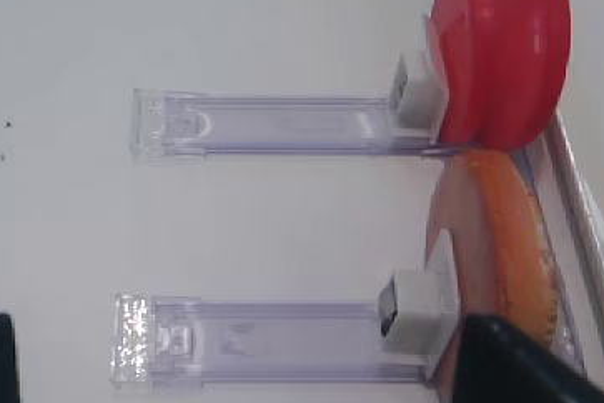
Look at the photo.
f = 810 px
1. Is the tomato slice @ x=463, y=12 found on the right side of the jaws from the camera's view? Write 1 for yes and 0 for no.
1
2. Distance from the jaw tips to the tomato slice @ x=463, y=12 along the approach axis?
9.4 in
